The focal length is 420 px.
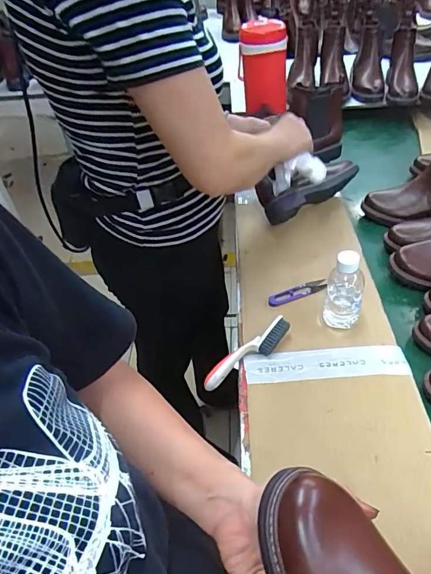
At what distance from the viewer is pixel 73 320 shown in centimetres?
33.7

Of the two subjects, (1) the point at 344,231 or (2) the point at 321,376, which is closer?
(2) the point at 321,376

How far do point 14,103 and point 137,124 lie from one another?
4.628 ft

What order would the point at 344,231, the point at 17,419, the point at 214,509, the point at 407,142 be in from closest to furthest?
the point at 17,419, the point at 214,509, the point at 344,231, the point at 407,142

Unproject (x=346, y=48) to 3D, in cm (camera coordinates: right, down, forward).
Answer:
(48.0, -83.2, 164.6)

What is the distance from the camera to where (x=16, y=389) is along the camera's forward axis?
0.222 meters

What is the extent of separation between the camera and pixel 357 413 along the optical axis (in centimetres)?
55.7

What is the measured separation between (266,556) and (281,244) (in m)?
0.691

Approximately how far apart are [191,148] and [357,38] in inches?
61.24

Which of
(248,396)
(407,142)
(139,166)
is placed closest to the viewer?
(248,396)

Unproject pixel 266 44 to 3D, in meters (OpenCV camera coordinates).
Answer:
(0.132, -0.584, 1.154)

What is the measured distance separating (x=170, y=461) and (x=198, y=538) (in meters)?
0.091

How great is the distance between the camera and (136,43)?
51.2 cm

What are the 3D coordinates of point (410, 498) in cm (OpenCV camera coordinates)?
(23.8, 25.9, 46.6)

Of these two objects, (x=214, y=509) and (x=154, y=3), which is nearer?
(x=214, y=509)

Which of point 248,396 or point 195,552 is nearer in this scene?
point 195,552

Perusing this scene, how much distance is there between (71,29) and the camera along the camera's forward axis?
0.528 m

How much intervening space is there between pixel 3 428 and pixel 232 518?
0.208 metres

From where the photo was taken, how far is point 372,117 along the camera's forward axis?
1.346m

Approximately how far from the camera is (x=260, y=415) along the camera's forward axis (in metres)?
0.581

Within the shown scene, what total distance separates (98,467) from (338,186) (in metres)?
0.828

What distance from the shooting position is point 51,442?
22.0 centimetres

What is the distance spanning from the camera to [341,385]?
597 mm
